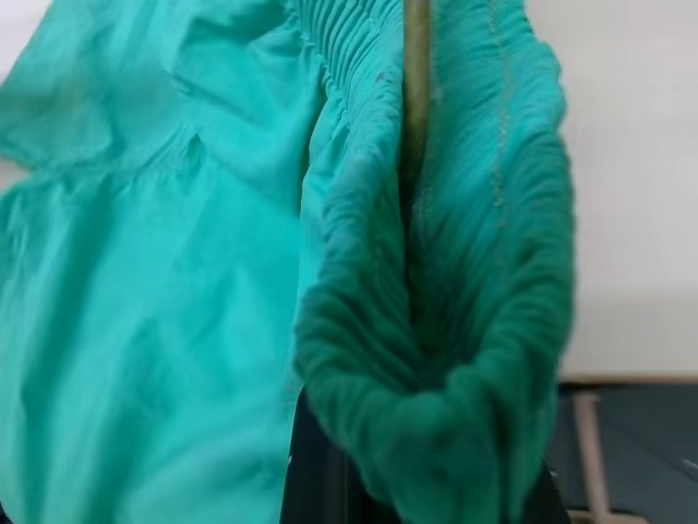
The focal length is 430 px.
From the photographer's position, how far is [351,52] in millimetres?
124

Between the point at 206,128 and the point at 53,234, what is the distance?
0.106m

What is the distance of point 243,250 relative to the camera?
0.197 meters

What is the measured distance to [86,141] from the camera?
0.246 metres

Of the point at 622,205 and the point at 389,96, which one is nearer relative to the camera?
the point at 389,96

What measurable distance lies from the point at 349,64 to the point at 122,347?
0.522ft

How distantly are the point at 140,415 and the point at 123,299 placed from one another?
57 mm

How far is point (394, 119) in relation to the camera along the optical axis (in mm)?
76

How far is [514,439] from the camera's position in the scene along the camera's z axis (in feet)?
0.207

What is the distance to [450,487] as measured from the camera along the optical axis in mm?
60

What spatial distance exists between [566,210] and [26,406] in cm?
24.5

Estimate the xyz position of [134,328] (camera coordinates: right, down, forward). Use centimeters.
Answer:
(-9.8, 3.1, 19.9)

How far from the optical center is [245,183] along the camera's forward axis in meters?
0.199

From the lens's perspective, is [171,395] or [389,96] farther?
[171,395]

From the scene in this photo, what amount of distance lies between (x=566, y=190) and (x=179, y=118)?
0.206 m

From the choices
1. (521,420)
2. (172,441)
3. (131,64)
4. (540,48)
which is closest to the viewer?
(521,420)

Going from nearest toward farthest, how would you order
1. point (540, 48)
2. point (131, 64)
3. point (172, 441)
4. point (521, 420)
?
point (521, 420)
point (540, 48)
point (172, 441)
point (131, 64)

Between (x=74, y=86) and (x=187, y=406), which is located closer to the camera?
(x=187, y=406)

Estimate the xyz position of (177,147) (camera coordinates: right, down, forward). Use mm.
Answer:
(-87, -60, 223)

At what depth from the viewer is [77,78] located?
0.820ft

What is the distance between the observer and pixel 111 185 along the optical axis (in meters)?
0.236

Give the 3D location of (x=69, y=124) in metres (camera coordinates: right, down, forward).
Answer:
(-0.162, -0.081, 0.250)

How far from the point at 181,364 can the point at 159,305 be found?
31mm
